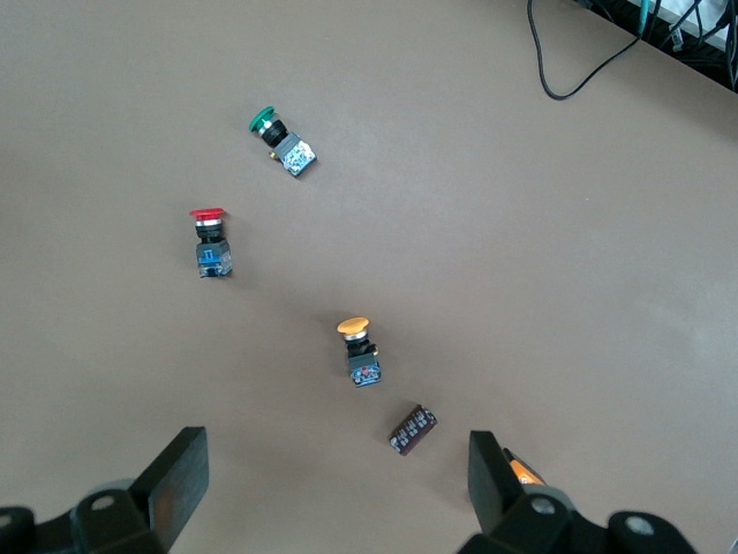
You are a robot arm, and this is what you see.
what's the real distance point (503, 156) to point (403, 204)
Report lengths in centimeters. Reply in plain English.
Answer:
Close to 14 cm.
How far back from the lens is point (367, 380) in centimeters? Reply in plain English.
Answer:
I'd estimate 55 cm.
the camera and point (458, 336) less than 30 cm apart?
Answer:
Nope.
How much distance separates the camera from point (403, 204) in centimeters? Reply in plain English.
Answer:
55 cm, roughly.
